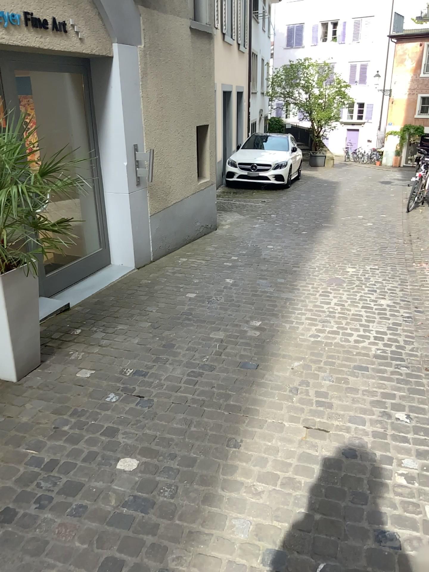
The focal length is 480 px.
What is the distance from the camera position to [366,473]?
85.1 inches

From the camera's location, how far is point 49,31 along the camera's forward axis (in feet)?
11.5

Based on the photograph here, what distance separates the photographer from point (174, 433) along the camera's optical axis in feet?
8.00

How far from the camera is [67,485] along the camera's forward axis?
81.6 inches

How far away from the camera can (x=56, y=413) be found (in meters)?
2.58

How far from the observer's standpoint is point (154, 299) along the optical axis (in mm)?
4277

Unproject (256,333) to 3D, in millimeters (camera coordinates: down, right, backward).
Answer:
(407, 331, -3633)

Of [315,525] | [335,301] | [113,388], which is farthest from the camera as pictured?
[335,301]

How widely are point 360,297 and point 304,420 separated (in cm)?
212

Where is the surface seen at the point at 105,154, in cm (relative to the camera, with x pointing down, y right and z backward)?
(-122, -105, -462)

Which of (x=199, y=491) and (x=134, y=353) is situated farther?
(x=134, y=353)

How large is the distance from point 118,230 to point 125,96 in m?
1.31

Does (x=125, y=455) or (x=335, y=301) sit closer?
(x=125, y=455)

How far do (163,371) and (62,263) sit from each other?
1883 mm

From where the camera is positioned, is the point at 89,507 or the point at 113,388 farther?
the point at 113,388

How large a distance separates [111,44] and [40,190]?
2307 mm

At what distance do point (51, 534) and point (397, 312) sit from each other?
3194 millimetres

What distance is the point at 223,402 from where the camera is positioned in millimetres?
2723

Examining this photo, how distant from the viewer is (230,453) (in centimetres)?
230

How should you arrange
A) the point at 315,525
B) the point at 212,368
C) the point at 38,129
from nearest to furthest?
1. the point at 315,525
2. the point at 212,368
3. the point at 38,129

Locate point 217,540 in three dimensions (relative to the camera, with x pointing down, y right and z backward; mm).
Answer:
(994, 12, -1811)

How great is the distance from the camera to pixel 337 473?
85.1 inches

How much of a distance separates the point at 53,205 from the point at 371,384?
253 centimetres
